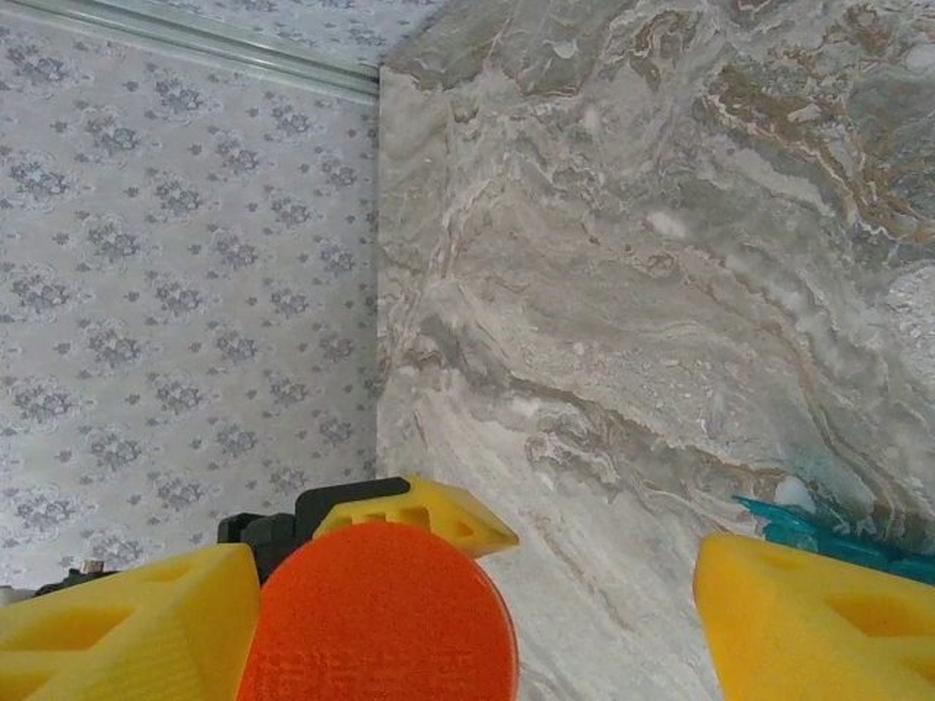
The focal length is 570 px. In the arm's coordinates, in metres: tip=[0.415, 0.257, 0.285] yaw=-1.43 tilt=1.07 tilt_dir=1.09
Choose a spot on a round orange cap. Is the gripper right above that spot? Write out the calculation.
Round orange cap: pixel (377, 621)
Going straight down, the gripper lands: right of the image
Offset right in the image: about -0.017 m
Offset up in the image: about -0.012 m
Image right, in the arm's axes = (cos(yaw), sin(yaw)) = (cos(-1.43), sin(-1.43)) = (0.140, -0.990)
Image up, in the arm's axes = (-sin(yaw), cos(yaw)) = (0.990, 0.140)
Move = offset right * image right + offset up * image up = -0.017 * (0.140, -0.990) + (-0.012) * (0.990, 0.140) = (-0.014, 0.015) m
Target = tip + move = (0.415, 0.257) + (-0.014, 0.015) = (0.401, 0.272) m
Length of the move = sqrt((-0.014)^2 + 0.015^2) = 0.021 m
Lined up (within 0.02 m)? 0.021 >= 0.02, so no
